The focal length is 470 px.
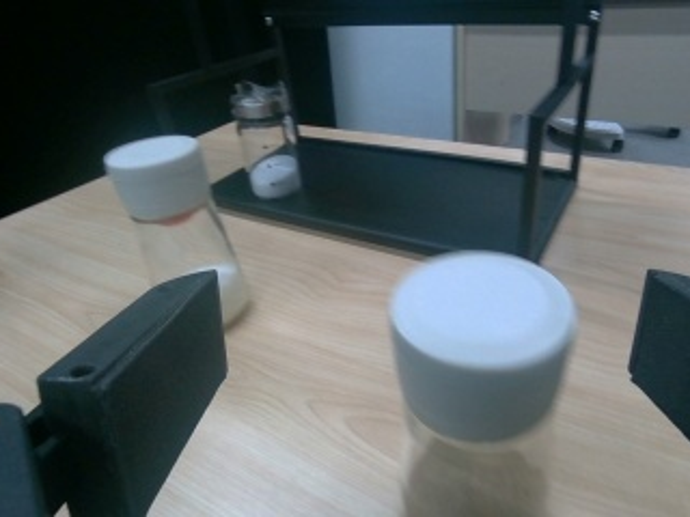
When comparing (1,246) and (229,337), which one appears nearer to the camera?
(229,337)

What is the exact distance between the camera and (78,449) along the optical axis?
0.210 ft

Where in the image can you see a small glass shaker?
(264, 156)

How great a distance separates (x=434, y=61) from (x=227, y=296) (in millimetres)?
1691

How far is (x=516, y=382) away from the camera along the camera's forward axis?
0.345 feet

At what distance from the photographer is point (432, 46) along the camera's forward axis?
5.686 feet

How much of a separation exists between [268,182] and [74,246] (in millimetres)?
199

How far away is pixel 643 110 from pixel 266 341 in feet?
4.986

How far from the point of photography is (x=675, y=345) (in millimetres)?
80

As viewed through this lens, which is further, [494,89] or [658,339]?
[494,89]

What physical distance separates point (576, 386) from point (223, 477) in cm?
19.0

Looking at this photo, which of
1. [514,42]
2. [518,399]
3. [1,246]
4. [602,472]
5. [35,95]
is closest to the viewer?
[518,399]

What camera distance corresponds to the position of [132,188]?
25.9cm

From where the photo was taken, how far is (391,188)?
0.486m

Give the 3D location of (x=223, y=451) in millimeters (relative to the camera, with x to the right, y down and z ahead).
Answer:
(-62, 99, 246)

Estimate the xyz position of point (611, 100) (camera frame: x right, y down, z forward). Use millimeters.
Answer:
(841, -501, 1401)

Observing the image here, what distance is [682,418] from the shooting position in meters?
0.080

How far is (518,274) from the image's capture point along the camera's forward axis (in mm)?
128

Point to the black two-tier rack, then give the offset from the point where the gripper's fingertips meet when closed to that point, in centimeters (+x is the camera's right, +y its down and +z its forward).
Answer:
(438, 194), offset (7.5, -7.0, 35.0)
